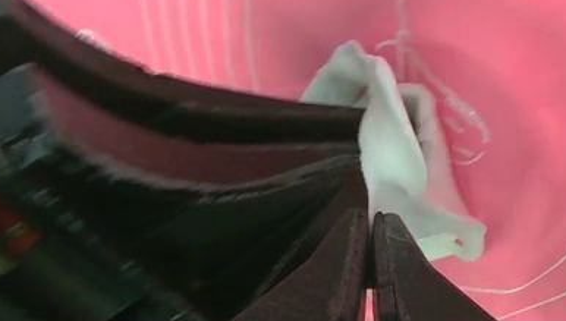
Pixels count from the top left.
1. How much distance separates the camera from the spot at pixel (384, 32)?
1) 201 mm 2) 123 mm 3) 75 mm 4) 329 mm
1
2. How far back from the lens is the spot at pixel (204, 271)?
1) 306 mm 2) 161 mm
2
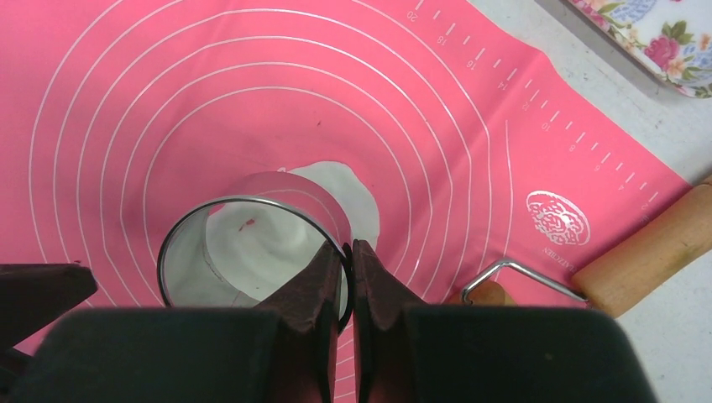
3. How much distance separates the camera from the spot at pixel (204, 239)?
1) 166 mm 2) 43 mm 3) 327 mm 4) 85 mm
1
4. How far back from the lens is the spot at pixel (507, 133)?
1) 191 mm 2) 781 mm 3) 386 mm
1
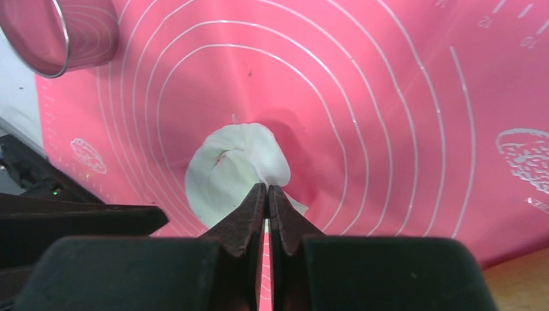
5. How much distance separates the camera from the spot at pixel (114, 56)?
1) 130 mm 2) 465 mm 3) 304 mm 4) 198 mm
4
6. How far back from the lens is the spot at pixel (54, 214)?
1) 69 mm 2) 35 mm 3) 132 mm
3
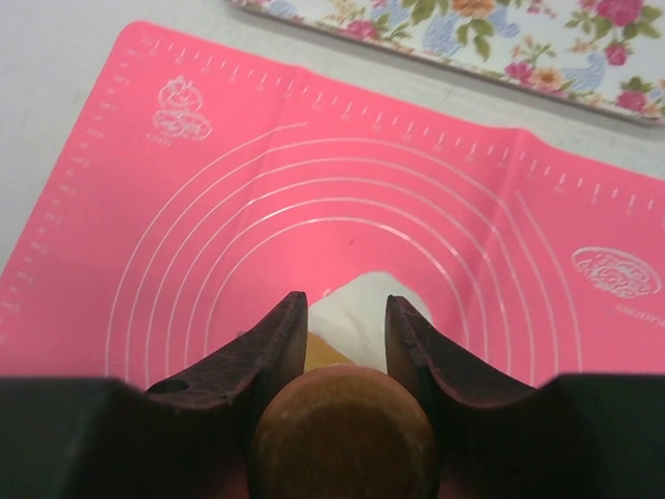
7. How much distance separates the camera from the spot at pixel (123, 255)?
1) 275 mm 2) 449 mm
1
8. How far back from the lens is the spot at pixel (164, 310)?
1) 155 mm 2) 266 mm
2
